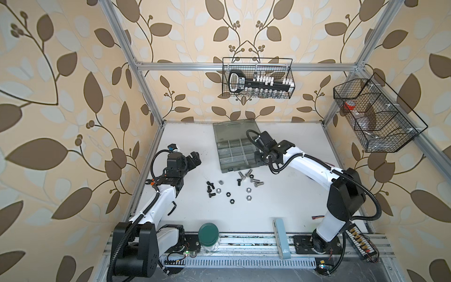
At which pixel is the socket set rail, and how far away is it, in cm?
(257, 86), 85.8 cm
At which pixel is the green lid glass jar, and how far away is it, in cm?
(208, 234), 68.6 cm
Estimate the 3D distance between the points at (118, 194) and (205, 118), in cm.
68.6
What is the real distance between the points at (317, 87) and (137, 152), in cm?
113.8
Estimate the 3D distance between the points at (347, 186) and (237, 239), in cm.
51.2
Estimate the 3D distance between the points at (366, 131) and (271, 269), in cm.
70.9
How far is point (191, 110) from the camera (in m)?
1.186
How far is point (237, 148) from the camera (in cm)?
104.7
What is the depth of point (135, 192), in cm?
96.0
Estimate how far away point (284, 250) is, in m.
0.696
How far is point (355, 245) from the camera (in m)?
0.741
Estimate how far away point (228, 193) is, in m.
0.903
